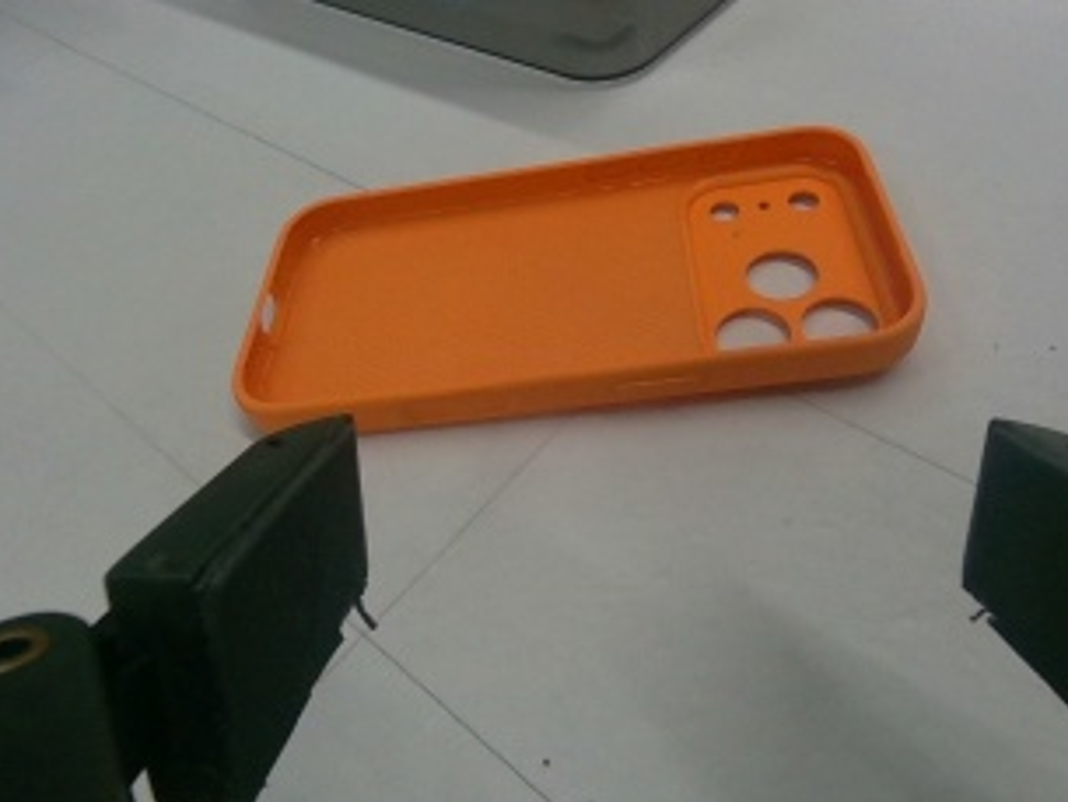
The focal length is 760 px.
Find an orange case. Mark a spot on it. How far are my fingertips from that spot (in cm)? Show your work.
Where the fingertips would meet: pixel (653, 463), depth: about 11.2 cm
Orange case: pixel (551, 288), depth: about 18.9 cm
Forward = object depth - fingertip depth = 18.9 - 11.2 = 7.7 cm
Right of the fingertips: about -1.9 cm
Down from the fingertips: about -3.9 cm
Total distance = sqrt(forward^2 + right^2 + down^2) = sqrt(7.7^2 + (-1.9)^2 + (-3.9)^2) = 8.8 cm
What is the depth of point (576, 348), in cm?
17.7
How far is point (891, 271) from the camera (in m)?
0.172
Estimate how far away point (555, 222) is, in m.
0.203
